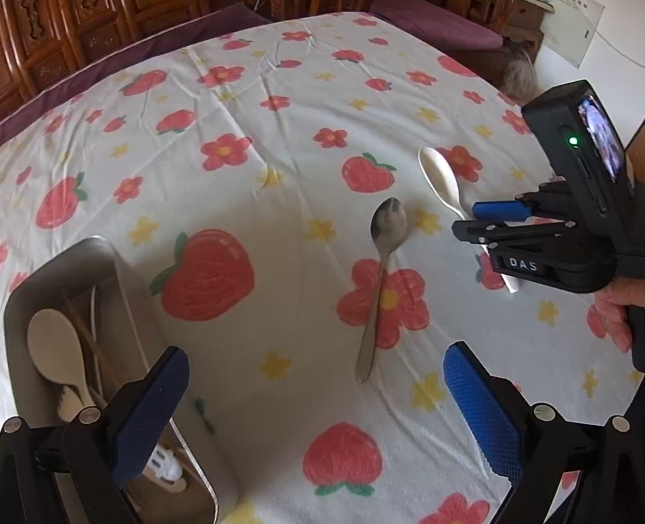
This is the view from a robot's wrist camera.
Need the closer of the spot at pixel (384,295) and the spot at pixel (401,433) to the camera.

The spot at pixel (401,433)

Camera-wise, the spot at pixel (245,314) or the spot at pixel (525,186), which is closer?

The spot at pixel (245,314)

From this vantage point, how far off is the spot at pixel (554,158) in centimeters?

~12.4 centimeters

